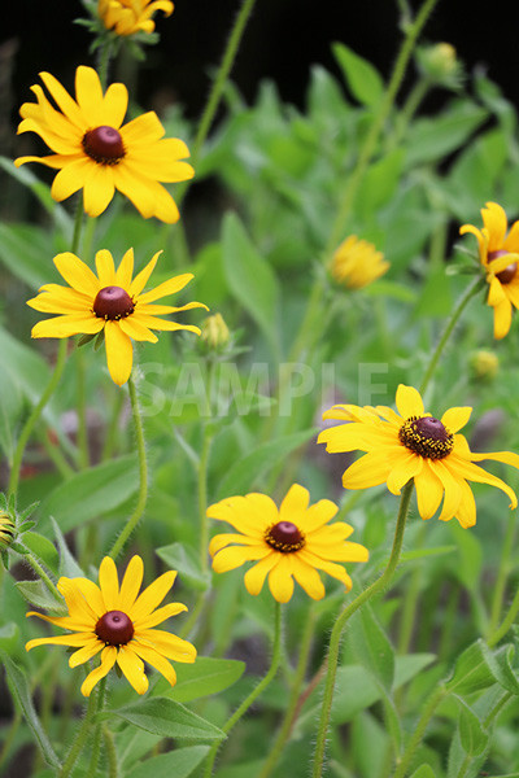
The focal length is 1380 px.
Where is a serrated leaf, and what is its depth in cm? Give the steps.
Position in the image: (166, 720)
Opposite edges: (103, 712), (223, 733)
Span in the image = √((223 - 103)² + (733 - 712)²) = 122 px
Actual span ≈ 3.6 cm
Distance = focal length × actual span / span in the image = 1380 × 3.6 / 122 = 40.7 cm
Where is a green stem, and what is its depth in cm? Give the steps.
Position in the image: (344, 620)
Opposite edges: (313, 776), (411, 480)
Span in the image = √((411 - 313)² + (776 - 480)²) = 312 px
Actual span ≈ 8.9 cm
Distance = focal length × actual span / span in the image = 1380 × 8.9 / 312 = 39.4 cm
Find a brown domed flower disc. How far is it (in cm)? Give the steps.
Position in the image: (426, 437)
Opposite edges: (401, 427), (453, 446)
Span in the image = √((453 - 401)² + (446 - 427)²) = 55 px
Actual span ≈ 1.6 cm
Distance = focal length × actual span / span in the image = 1380 × 1.6 / 55 = 40.1 cm
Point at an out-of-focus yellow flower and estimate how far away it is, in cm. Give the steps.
Position in the image: (104, 147)
Opposite edges: (31, 87), (178, 210)
Span in the image = √((178 - 31)² + (210 - 87)²) = 192 px
Actual span ≈ 6.3 cm
Distance = focal length × actual span / span in the image = 1380 × 6.3 / 192 = 45.3 cm
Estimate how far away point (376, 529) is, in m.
0.543
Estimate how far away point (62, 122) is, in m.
0.448
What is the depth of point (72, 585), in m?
0.396
